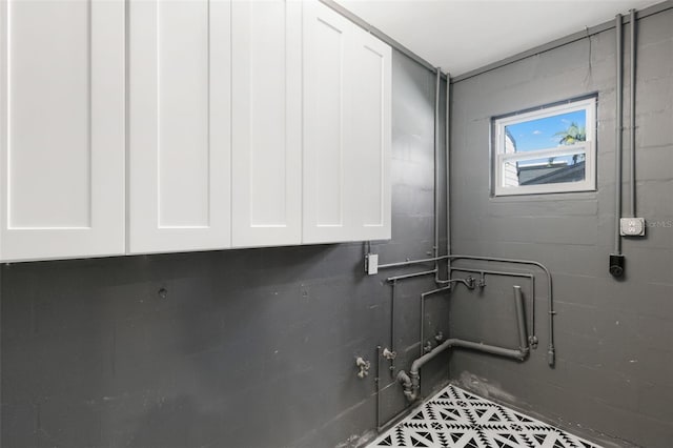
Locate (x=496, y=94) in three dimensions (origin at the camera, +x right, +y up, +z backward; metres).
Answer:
(1.27, 1.03, -2.56)

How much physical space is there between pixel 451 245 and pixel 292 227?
75.8 inches

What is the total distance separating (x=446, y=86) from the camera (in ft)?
9.16

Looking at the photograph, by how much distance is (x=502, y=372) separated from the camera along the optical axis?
2506 mm

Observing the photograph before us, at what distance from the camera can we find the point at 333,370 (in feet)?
6.22

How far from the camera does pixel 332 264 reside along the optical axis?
74.7 inches

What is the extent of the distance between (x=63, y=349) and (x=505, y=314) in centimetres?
264

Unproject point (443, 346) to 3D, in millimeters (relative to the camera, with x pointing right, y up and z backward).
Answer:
(872, -1001, -2643)

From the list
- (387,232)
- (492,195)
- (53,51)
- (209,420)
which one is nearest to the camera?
(53,51)

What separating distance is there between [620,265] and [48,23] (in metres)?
2.81

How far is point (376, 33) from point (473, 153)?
1.22m

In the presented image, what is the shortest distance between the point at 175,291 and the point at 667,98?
279cm

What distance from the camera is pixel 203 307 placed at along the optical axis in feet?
4.49

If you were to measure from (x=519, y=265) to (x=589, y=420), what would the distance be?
106 centimetres

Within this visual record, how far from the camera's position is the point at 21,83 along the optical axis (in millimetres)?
744

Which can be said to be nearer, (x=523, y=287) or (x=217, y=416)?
(x=217, y=416)

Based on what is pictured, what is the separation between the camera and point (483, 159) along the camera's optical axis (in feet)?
8.63

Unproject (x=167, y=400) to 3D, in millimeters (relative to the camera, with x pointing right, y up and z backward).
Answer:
(-671, -700, -1285)

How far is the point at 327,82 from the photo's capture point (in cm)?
144

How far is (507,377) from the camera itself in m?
2.48

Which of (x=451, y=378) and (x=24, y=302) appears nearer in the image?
(x=24, y=302)

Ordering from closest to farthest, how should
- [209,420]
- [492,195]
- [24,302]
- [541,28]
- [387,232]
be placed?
[24,302] < [209,420] < [387,232] < [541,28] < [492,195]

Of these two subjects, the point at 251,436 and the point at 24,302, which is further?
the point at 251,436
